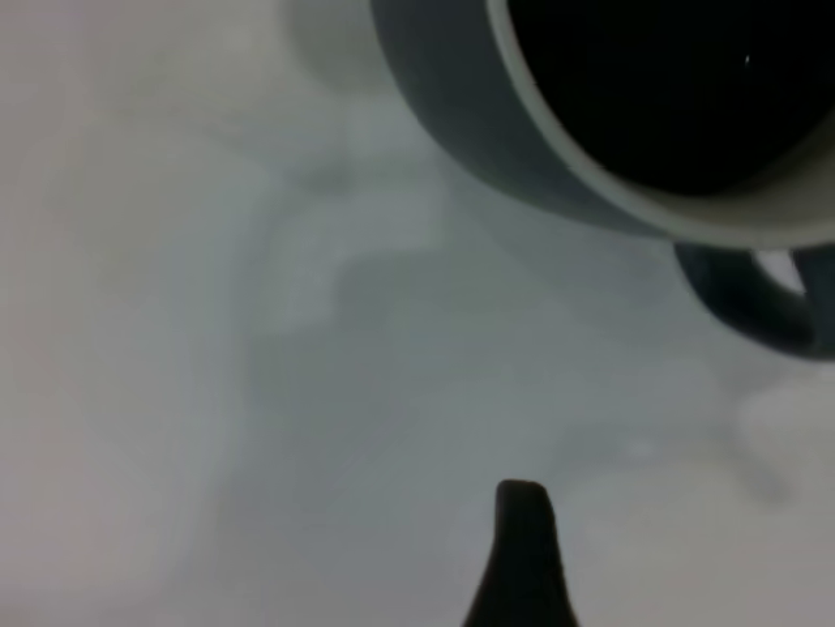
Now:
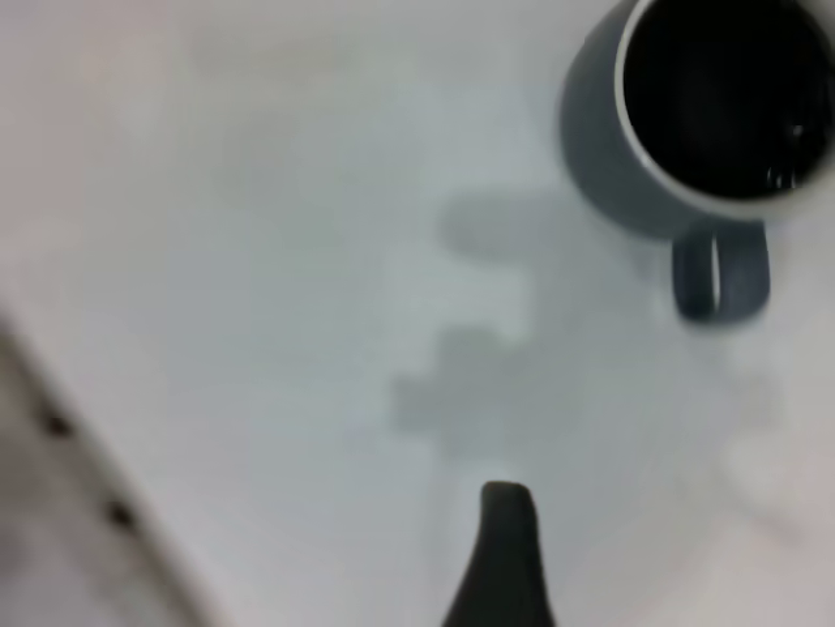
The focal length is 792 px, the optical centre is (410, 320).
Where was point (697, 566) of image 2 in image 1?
[179, 114]
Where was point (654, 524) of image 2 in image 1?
[91, 22]
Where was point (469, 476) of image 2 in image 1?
out of view
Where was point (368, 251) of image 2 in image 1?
out of view
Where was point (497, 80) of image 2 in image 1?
out of view
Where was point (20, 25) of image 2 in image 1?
out of view
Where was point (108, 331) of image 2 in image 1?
out of view
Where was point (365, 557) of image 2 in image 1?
out of view
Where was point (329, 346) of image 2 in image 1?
out of view
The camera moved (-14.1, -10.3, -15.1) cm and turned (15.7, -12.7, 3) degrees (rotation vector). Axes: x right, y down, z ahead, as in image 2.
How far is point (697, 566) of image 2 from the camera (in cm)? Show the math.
Same point in image 1: (179, 114)
Lens distortion: small
With the camera's turn undone = (179, 114) rotated by (-15.7, 12.7, -3) degrees = (361, 347)
Shift in x = 361 - 697 = -336 px
Pixels from centre = 361 - 410 = -49 px
Depth = (focal length · move right - pixels from centre · move ahead) / shift = (792 · (-14.1) - (-49) · (-15.1)) / (-336) = (-11167.2 - 739.9) / (-336) = -11907.1 / (-336) = 35.4 cm
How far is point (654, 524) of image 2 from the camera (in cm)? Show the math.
Same point in image 1: (91, 22)
Lens distortion: small
With the camera's turn undone = (91, 22) rotated by (-15.7, 12.7, -3) degrees = (286, 273)
Shift in x = 286 - 654 = -368 px
Pixels from centre = 286 - 410 = -124 px
Depth = (focal length · move right - pixels from centre · move ahead) / shift = (792 · (-14.1) - (-124) · (-15.1)) / (-368) = (-11167.2 - 1872.4) / (-368) = -13039.6 / (-368) = 35.4 cm
